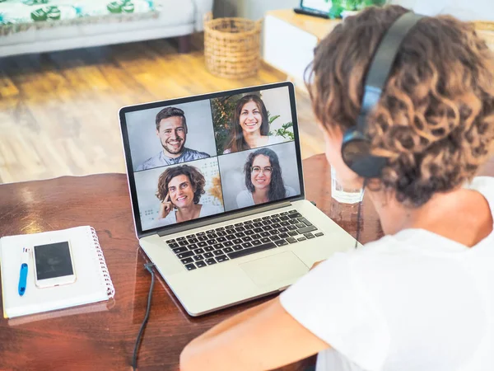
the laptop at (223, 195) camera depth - 5.6 feet
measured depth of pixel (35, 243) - 5.3 feet
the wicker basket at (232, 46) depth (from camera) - 14.0 feet
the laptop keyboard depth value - 5.4 feet
